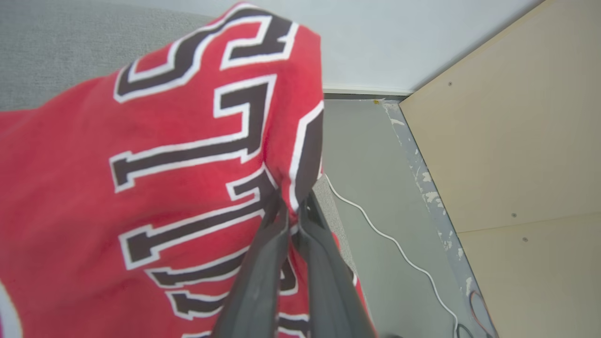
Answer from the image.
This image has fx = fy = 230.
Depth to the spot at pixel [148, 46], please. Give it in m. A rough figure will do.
0.22 m

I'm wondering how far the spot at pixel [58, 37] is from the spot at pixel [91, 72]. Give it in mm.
43 mm

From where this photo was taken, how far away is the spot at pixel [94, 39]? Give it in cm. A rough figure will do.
19 cm

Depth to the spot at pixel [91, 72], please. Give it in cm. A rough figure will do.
18 cm

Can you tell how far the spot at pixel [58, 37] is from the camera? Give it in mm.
180 mm

